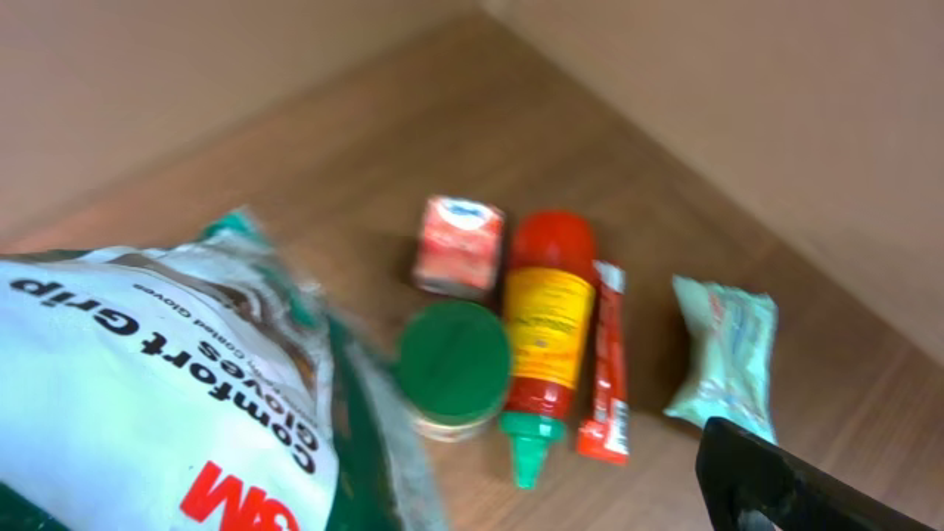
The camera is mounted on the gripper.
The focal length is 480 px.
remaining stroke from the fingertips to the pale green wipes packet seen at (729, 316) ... 22.2cm
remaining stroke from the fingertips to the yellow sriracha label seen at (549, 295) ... 21.2cm
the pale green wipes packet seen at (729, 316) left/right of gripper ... right
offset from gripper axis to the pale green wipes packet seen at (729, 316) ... right by 18.4cm, down by 10.3cm
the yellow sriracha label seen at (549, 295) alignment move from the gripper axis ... right by 5.3cm, down by 8.1cm
